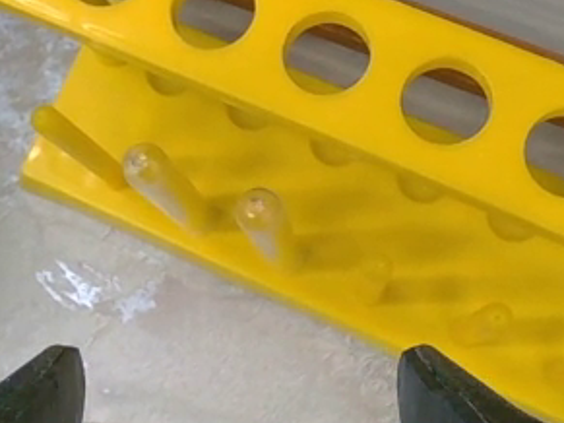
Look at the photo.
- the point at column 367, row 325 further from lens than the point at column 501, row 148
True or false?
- True
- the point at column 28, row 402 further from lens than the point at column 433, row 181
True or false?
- False
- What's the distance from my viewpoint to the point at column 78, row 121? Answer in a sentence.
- That's 0.296 metres.
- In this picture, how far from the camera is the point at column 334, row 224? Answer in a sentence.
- The point at column 334, row 224 sits about 0.280 metres away.
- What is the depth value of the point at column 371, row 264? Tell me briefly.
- Around 0.276 metres.
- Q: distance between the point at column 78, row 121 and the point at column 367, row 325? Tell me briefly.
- Best guess: 0.123 metres.
